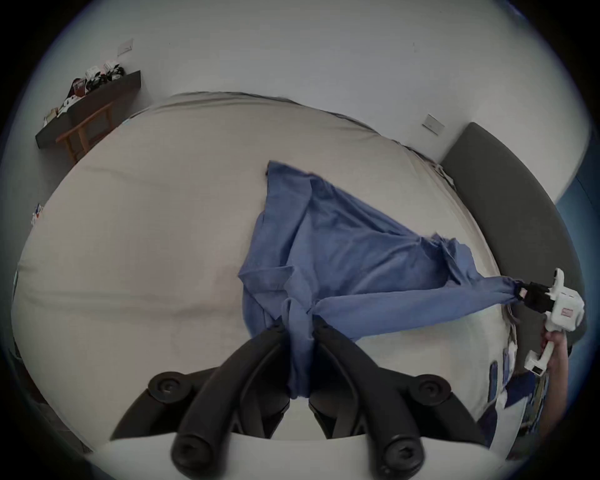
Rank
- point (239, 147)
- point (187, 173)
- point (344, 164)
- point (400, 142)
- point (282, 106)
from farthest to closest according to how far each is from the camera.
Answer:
point (400, 142) → point (282, 106) → point (344, 164) → point (239, 147) → point (187, 173)

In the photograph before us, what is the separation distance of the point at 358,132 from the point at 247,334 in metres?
0.96

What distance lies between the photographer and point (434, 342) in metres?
0.26

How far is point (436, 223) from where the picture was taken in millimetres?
497

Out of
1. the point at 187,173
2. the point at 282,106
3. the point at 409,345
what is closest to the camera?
the point at 409,345

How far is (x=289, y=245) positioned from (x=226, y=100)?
0.89 meters

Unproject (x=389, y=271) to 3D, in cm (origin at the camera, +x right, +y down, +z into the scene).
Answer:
(14.9, 5.2, 26.9)

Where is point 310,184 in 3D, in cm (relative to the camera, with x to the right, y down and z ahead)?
(2.0, -11.2, 34.2)

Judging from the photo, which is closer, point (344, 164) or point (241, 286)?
point (241, 286)

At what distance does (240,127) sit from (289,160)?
25.2 cm

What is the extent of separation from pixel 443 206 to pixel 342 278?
70.9 cm

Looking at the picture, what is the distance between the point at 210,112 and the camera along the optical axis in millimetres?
549

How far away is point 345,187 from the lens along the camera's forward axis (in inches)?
17.28

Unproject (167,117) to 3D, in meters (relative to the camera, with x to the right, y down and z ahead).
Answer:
(-0.545, -0.503, 0.471)

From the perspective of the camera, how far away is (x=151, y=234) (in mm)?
233

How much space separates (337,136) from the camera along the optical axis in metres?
0.65

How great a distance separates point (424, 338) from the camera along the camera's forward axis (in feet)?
0.84

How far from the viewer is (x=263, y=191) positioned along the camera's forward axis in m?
0.35

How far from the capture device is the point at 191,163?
1.147ft

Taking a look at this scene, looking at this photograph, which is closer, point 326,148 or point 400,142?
point 326,148

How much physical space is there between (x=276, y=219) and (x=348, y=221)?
0.13 metres

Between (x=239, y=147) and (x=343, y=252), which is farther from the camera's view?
(x=239, y=147)

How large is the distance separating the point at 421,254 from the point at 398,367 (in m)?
0.23
